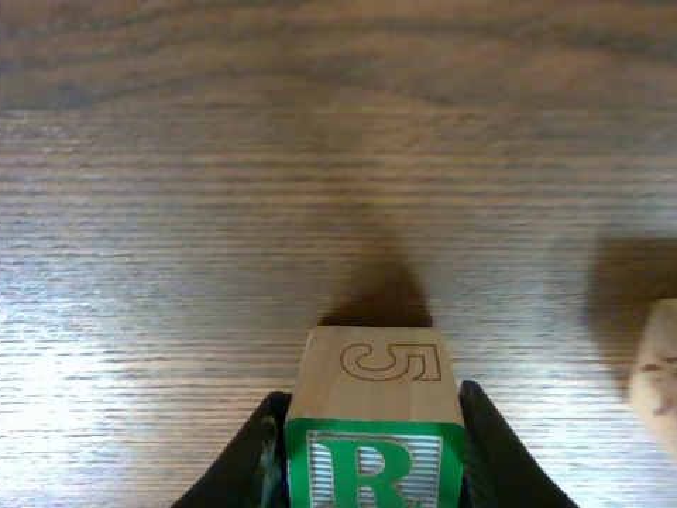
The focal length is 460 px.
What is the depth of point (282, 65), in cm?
8.7
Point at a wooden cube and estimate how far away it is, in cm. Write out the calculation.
Pixel: (373, 428)
Edges: (287, 417), (461, 417)
Size in pixels = 461 - 287 = 174 px
Physical size ~ 2.9 cm
Depth = focal length * physical size / size in pixels = 460 * 2.9 / 174 = 7.7 cm
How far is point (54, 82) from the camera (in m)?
0.09
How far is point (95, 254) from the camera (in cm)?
10.0
